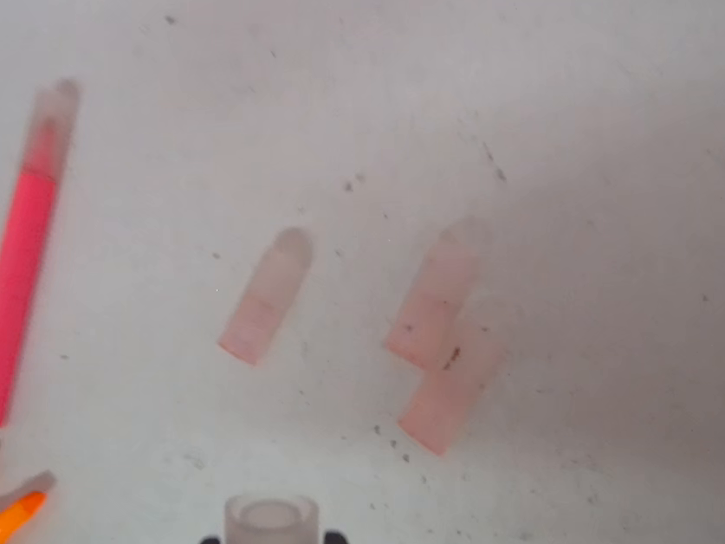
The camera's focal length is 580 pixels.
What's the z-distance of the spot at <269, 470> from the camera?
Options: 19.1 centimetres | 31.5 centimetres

19.1 centimetres

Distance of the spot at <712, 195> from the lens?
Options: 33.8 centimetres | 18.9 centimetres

18.9 centimetres

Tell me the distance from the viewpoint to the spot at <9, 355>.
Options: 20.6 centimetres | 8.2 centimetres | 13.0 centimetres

20.6 centimetres

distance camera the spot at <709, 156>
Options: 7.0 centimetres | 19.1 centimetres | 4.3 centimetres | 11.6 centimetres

19.1 centimetres

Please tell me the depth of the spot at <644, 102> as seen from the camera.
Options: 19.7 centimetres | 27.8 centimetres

19.7 centimetres

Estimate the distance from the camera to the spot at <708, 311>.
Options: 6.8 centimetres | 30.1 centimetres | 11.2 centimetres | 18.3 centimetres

18.3 centimetres

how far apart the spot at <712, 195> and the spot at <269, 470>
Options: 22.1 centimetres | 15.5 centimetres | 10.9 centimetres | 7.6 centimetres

15.5 centimetres

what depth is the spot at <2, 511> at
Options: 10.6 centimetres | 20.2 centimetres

20.2 centimetres

